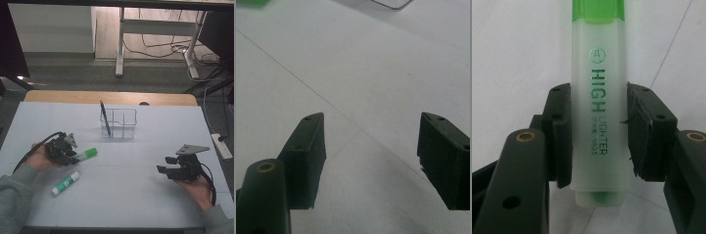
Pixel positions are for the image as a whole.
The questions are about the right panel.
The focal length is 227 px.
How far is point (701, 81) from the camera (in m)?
0.11
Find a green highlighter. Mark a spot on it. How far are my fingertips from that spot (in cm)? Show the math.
Where the fingertips would meet: at (593, 115), depth ≈ 10.8 cm
Green highlighter: at (598, 109), depth ≈ 8.8 cm
Ahead = object depth - fingertip depth = 8.8 - 10.8 = -2.0 cm
Right of the fingertips ≈ 0.1 cm
Down from the fingertips ≈ -0.1 cm
Distance = sqrt(ahead^2 + right^2 + down^2) = sqrt((-2.0)^2 + 0.1^2 + (-0.1)^2) = 2.0 cm
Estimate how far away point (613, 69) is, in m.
0.09
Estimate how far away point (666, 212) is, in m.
0.11
